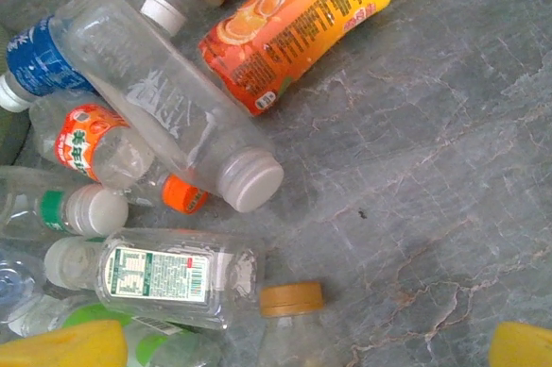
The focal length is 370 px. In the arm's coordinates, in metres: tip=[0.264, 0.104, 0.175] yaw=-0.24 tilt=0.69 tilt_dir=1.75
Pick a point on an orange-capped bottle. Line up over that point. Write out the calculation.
Orange-capped bottle: at (295, 350)
Spot straight below the gripper: (384, 291)
Error right in the image ~ -0.046 m
Error up in the image ~ -0.031 m
Image right, in the arm's axes = (cos(yaw), sin(yaw)) = (cos(-0.24), sin(-0.24)) = (0.971, -0.238)
Image up, in the arm's axes = (-sin(yaw), cos(yaw)) = (0.238, 0.971)
Move = error right * image right + error up * image up = -0.046 * (0.971, -0.238) + (-0.031) * (0.238, 0.971) = (-0.052, -0.019) m
Goal = tip + move = (0.264, 0.104) + (-0.052, -0.019) = (0.212, 0.085) m
Length of the move = sqrt((-0.052)**2 + (-0.019)**2) = 0.055 m
Lined up before the move (within 0.02 m)? 0.055 >= 0.02, so no
